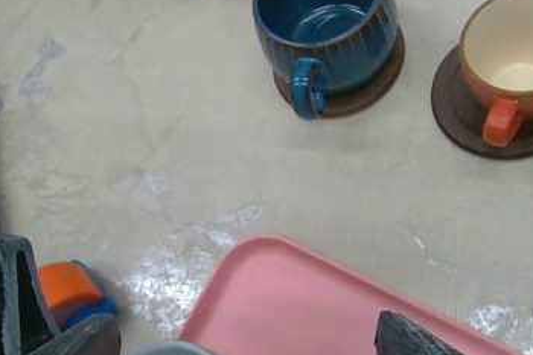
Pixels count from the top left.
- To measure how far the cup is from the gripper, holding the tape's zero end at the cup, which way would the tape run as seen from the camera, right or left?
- left
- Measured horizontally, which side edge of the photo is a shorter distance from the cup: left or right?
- right
